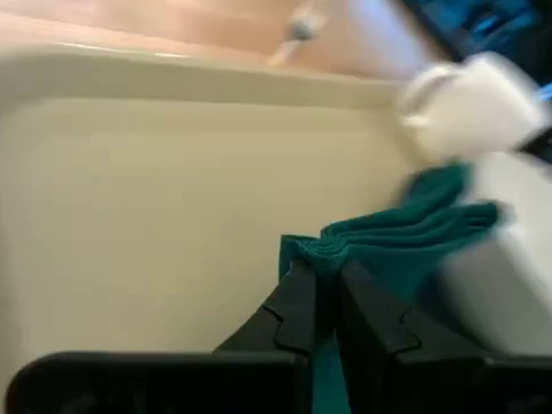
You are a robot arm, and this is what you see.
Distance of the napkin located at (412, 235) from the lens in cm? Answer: About 12.6 centimeters
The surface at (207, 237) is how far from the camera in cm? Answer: About 20.1 centimeters
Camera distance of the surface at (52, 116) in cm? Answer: About 19.3 centimeters
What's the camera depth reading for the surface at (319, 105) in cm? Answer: About 32.7 centimeters
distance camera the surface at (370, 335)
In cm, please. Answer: About 6.6 centimeters
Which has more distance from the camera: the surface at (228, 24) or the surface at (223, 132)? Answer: The surface at (228, 24)
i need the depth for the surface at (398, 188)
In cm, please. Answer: About 32.2 centimeters
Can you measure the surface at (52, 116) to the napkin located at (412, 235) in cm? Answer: About 18.4 centimeters
